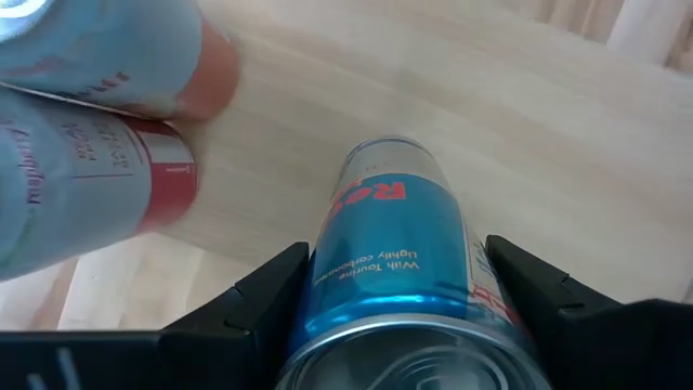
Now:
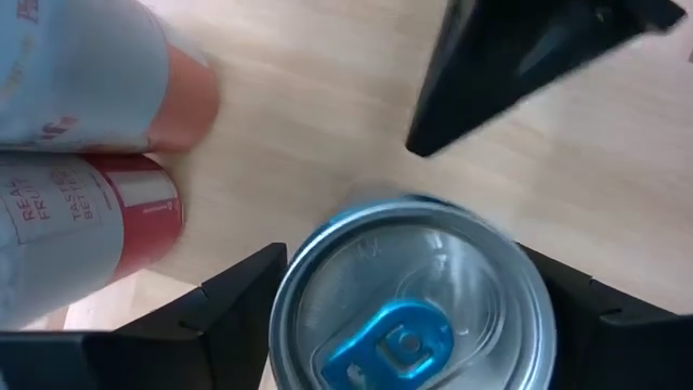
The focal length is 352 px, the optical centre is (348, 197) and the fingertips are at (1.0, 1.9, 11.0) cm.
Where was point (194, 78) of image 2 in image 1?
[220, 53]
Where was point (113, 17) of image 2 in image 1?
out of view
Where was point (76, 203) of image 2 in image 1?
[115, 151]
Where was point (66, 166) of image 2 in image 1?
[106, 120]
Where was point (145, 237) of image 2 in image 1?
[167, 195]
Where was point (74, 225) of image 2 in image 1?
[114, 171]
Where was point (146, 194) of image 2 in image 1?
[169, 155]
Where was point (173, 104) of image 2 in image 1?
[201, 74]
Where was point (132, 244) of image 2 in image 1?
[156, 198]
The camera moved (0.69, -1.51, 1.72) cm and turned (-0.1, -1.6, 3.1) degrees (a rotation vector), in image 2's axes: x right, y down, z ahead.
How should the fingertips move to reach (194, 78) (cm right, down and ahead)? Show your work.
Same point in image 1: (220, 53)
Lens distortion: small
Corrected for the turn = (220, 53) rotated by (0.1, 1.6, -3.1) degrees = (223, 61)
Disparity in x = 223 − 194 = 29 px
Pixels from centre = 223 − 348 = -125 px
Depth = (focal length × move right − pixels from centre × move ahead) / disparity = (352 × 0.69 − (-125) × 1.72) / 29 = (242.88 − (-215)) / 29 = 457.88 / 29 = 15.8 cm
Right of the camera = (x − centre x) × depth / focal length = (194 − 348) × 15.8 / 352 = -6.9 cm
Down from the camera = (y − centre y) × depth / focal length = (78 − 197) × 15.8 / 352 = -5.3 cm
Offset = (right, down, depth) − fingertips = (-6.9, -5.3, 15.8) − (1.0, 1.9, 11.0) = (-7.9, -7.2, 4.8) cm
Between the fingers? no
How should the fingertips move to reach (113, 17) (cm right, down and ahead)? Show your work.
Same point in image 1: out of view, so can't triangulate
Depth ≈ 10.5 cm
Right of the camera = (x − centre x) × depth / focal length = (113 − 348) × 10.5 / 352 = -7.0 cm
Down from the camera = (y − centre y) × depth / focal length = (17 − 197) × 10.5 / 352 = -5.4 cm
Offset = (right, down, depth) − fingertips = (-7.0, -5.4, 10.5) − (1.0, 1.9, 11.0) = (-8.0, -7.3, -0.5) cm
Between the fingers? no
